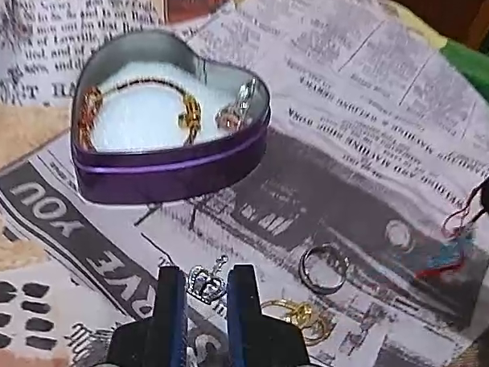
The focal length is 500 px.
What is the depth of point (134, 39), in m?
0.275
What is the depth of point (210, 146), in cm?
22.2
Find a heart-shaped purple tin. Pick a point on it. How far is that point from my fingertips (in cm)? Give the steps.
Where the fingertips would meet: at (210, 286), depth: about 13.1 cm
Heart-shaped purple tin: at (201, 167), depth: about 22.8 cm
Ahead = object depth - fingertip depth = 22.8 - 13.1 = 9.7 cm
Right of the fingertips: about -0.4 cm
Down from the fingertips: about -3.0 cm
Straight-line distance = sqrt(ahead^2 + right^2 + down^2) = sqrt(9.7^2 + (-0.4)^2 + (-3.0)^2) = 10.2 cm
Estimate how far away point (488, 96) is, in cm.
32.6
